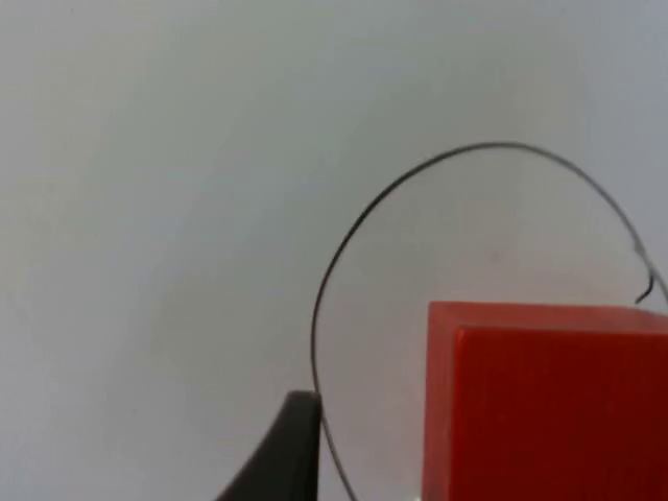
Question: Could you estimate how far pixel [603, 20] is from the camera?
Answer: 15.0 cm

Question: Work out how far pixel [135, 464] is from the camera's viewpoint.
Answer: 15.8 cm

Question: Give the depth of pixel [31, 478] relative to the camera.
Answer: 15.9 cm

Question: In this picture, how far from the camera is pixel [213, 91]?
Answer: 15.4 cm

Question: Does pixel [504, 195] fall at a range of less than 20 cm from the camera?
Answer: Yes

Question: What's the z-distance of pixel [60, 44] from the camera?
Answer: 15.6 cm

